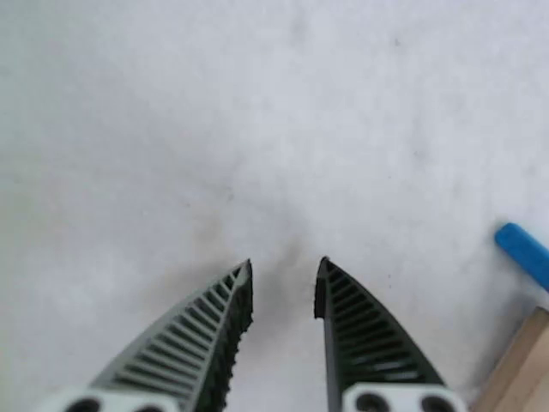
Input: Find how much deeper the point at (437, 342) is than the point at (358, 43) in this image.
A) 1.1 centimetres
B) 2.1 centimetres
Output: B
Input: How far does the point at (482, 258) lie from the point of view of this shot?
A) 6.7 centimetres
B) 13.0 centimetres
Output: B
Input: What distance separates the point at (125, 163) from the camera?
A) 12.3 centimetres
B) 6.5 centimetres
C) 23.4 centimetres
D) 44.5 centimetres
Output: A
Input: depth of the point at (455, 109)
A) 19.5 centimetres
B) 12.0 centimetres
C) 7.3 centimetres
Output: B
Input: From the camera, how far is the point at (123, 215)?
A) 1.2 centimetres
B) 2.6 centimetres
C) 5.8 centimetres
D) 12.7 centimetres
Output: D
Input: distance from camera to the point at (105, 110)?
A) 12.0 centimetres
B) 8.5 centimetres
C) 6.0 centimetres
Output: A
Input: Distance from the point at (123, 215) to the point at (482, 258)?
A) 21.9 centimetres
B) 73.0 centimetres
C) 12.0 centimetres
D) 40.0 centimetres
Output: C
